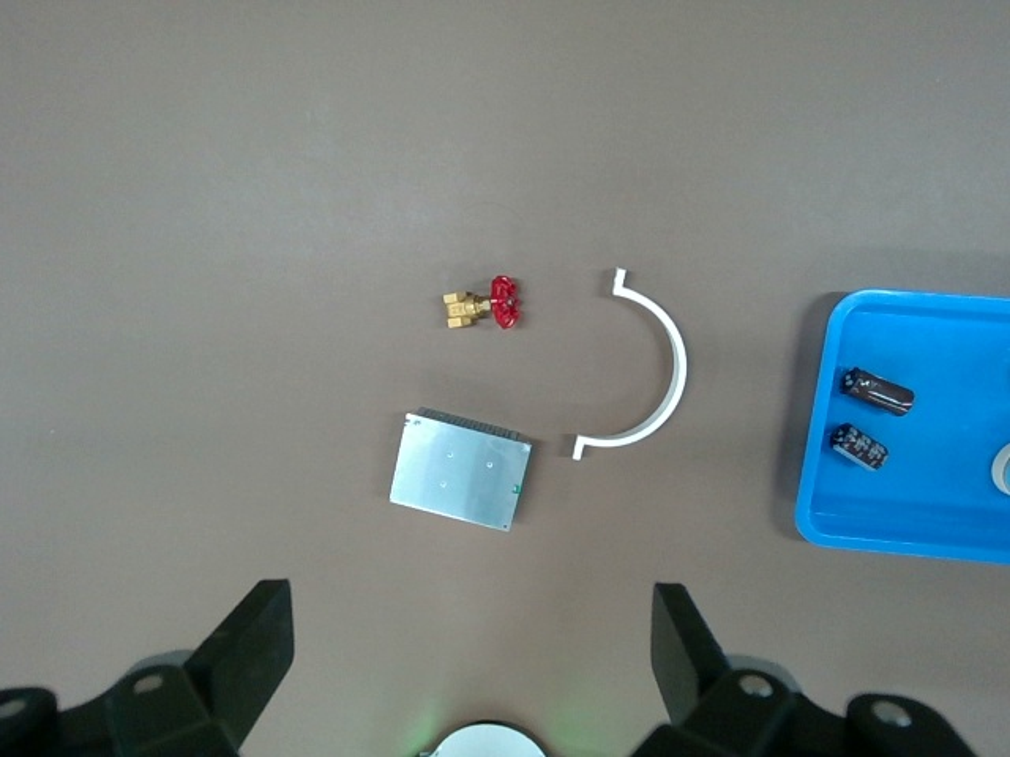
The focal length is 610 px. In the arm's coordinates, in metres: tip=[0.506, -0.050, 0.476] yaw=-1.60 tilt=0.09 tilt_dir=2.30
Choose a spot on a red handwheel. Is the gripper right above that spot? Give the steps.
Red handwheel: at (502, 287)
Where the gripper would land: (531, 374)
Gap right in the picture ≈ -0.026 m
Gap up in the picture ≈ 0.089 m
Picture right, in the arm's axes = (cos(yaw), sin(yaw)) = (cos(-1.60), sin(-1.60)) = (-0.029, -1.000)
Picture up, in the arm's axes = (-sin(yaw), cos(yaw)) = (1.000, -0.029)
Move = gap right * picture right + gap up * picture up = -0.026 * (-0.029, -1.000) + 0.089 * (1.000, -0.029) = (0.090, 0.023) m
Goal = tip + move = (0.506, -0.050) + (0.090, 0.023) = (0.596, -0.027) m
Distance to move = sqrt(0.090^2 + 0.023^2) = 0.093 m
Lined up (within 0.02 m)? 0.093 >= 0.02, so no
